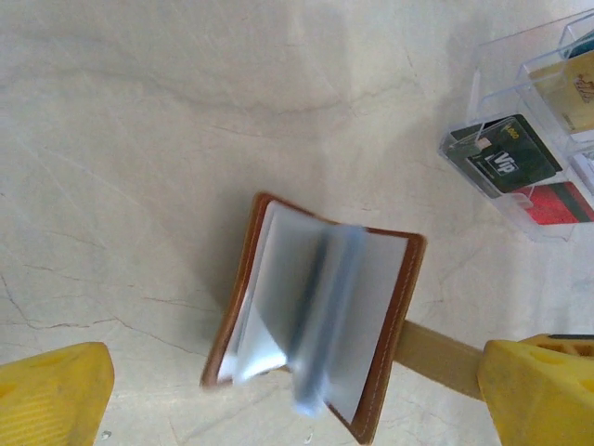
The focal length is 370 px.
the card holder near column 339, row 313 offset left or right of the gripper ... 0.022 m to the right
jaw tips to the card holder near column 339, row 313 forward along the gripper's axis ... 0.071 m
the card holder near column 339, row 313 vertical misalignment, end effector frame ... 0.043 m down
